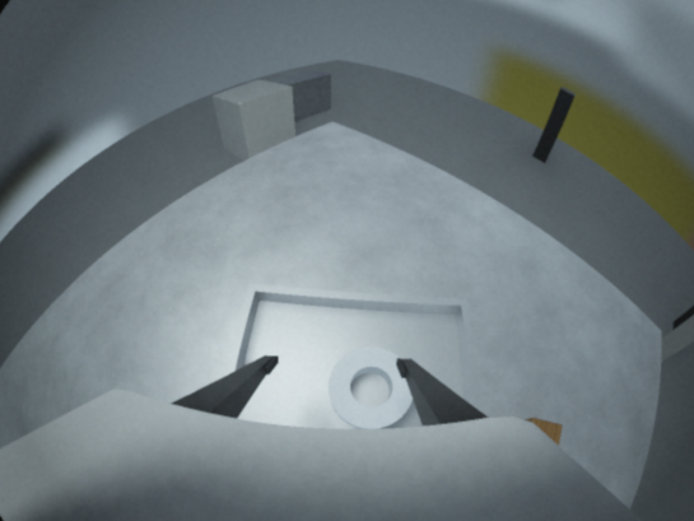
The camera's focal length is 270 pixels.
**Question:** How much distance separates the camera from the spot at (125, 370)? (in cm)
**Answer:** 19.9 cm

**Question:** Is the spot at (452, 261) out past 21 cm from the camera? Yes or no?
**Answer:** Yes

**Question:** What's the range from the camera to the spot at (469, 394)? (in cm)
**Answer:** 18.6 cm

**Question:** Would you say the spot at (539, 314) lies more than 11 cm from where the camera is? Yes or no?
**Answer:** Yes

**Question:** Quick one: depth of the spot at (264, 166)? (in cm)
**Answer:** 40.1 cm

**Question:** Figure out the depth difference between the spot at (298, 121) and the closer spot at (466, 247)
(in cm)
**Answer:** 223.3 cm

**Question:** How far apart are the spot at (298, 121) and the spot at (539, 314) in real space, point to point? (in cm)
**Answer:** 281.9 cm

